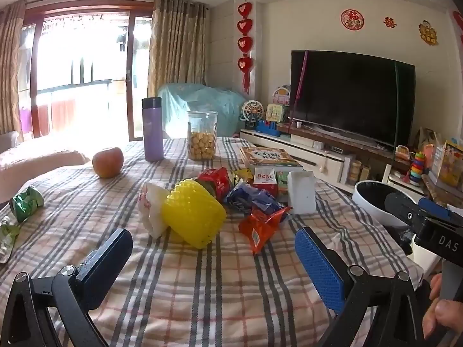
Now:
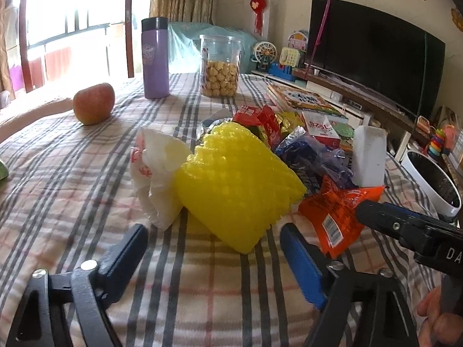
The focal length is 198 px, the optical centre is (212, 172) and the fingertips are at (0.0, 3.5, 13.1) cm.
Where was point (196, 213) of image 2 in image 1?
[174, 228]
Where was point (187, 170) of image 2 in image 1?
[167, 202]
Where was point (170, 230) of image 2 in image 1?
[159, 238]
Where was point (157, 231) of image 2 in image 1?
[152, 239]
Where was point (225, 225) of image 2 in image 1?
[186, 233]
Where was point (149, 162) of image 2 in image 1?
[149, 199]
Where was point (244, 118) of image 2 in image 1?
[203, 176]
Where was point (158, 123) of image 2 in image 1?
[155, 180]
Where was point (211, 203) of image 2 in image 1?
[178, 218]
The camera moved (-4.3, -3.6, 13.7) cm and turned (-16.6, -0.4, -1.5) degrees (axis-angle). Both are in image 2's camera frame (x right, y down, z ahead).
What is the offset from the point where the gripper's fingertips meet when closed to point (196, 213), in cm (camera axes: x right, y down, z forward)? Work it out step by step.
Match in image 1: (174, 228)
Lens distortion: small
With the camera's turn undone = (174, 228) rotated by (16.6, 0.4, 1.5) degrees = (176, 168)
Parallax in y = 168 − 213 = -45 px
Pixels from centre = 168 − 172 = -4 px
Depth = (focal length × move down − pixels from centre × move ahead) / parallax = (198 × (-3.6) − (-4) × 13.7) / (-45) = (-712.8 − (-54.8)) / (-45) = -658 / (-45) = 14.6 cm
Right of the camera = (x − centre x) × depth / focal length = (196 − 212) × 14.6 / 198 = -1.2 cm
Down from the camera = (y − centre y) × depth / focal length = (213 − 172) × 14.6 / 198 = 3.0 cm
From the fingertips = (right, down, depth) − fingertips = (-1.2, 3.0, 14.6) − (0.0, 3.5, 13.1) = (-1.2, -0.5, 1.5) cm
Between the fingers? no
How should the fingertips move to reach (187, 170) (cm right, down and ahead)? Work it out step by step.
Match in image 1: (167, 202)
Lens distortion: small
With the camera's turn undone = (167, 202) rotated by (16.6, 0.4, 1.5) degrees = (168, 143)
Parallax in y = 143 − 170 = -27 px
Pixels from centre = 143 − 172 = -29 px
Depth = (focal length × move down − pixels from centre × move ahead) / parallax = (198 × (-3.6) − (-29) × 13.7) / (-27) = (-712.8 − (-397.3)) / (-27) = -315.5 / (-27) = 11.7 cm
Right of the camera = (x − centre x) × depth / focal length = (187 − 212) × 11.7 / 198 = -1.5 cm
Down from the camera = (y − centre y) × depth / focal length = (170 − 172) × 11.7 / 198 = -0.1 cm
From the fingertips = (right, down, depth) − fingertips = (-1.5, -0.1, 11.7) − (0.0, 3.5, 13.1) = (-1.5, -3.6, -1.4) cm
Between the fingers? no
